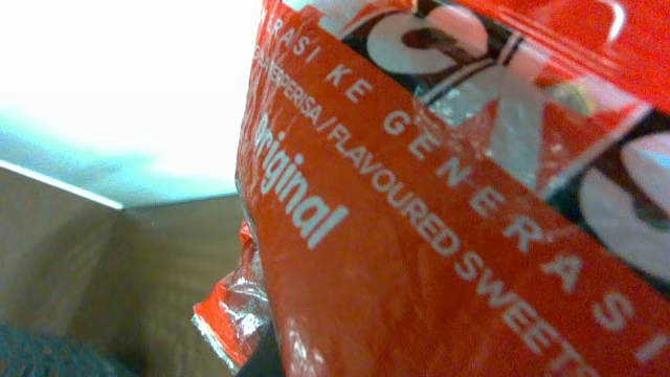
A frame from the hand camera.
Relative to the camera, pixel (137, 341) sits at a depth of 20.1 inches.
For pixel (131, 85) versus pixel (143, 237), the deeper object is pixel (143, 237).
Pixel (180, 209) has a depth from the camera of 23.6 inches.
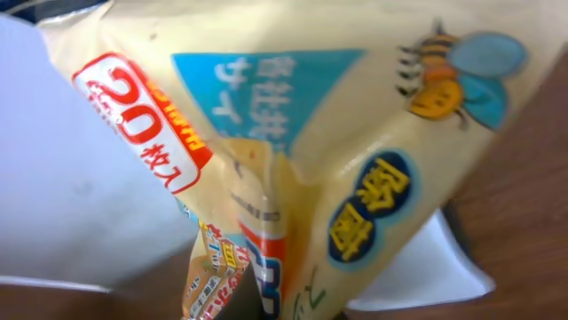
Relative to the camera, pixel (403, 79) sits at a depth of 2.6 inches.
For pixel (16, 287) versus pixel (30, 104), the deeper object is pixel (16, 287).
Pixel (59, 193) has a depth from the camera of 13.5 inches.
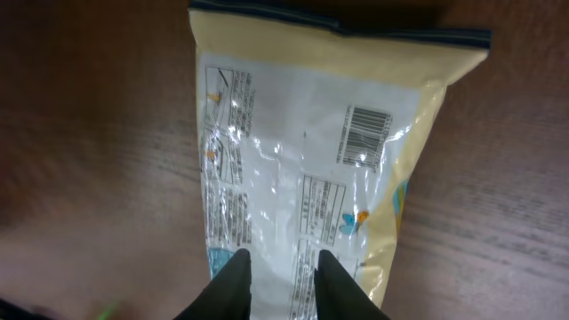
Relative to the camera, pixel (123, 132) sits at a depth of 8.6 inches.
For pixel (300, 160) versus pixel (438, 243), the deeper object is pixel (438, 243).
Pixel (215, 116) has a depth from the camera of 5.8 inches.
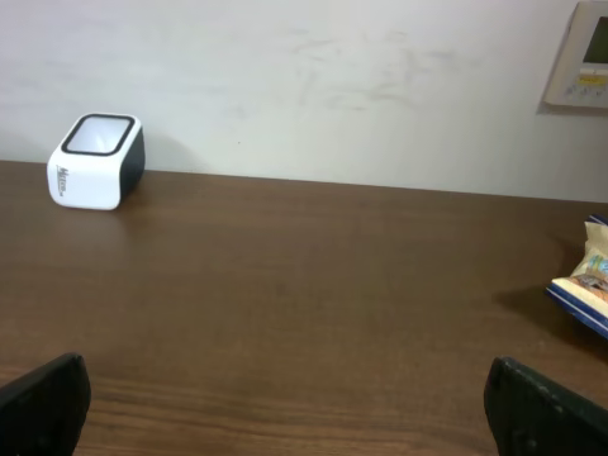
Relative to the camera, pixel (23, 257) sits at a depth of 15.9 inches.
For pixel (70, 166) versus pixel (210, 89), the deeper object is pixel (210, 89).
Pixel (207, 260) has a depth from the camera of 16.9 inches.
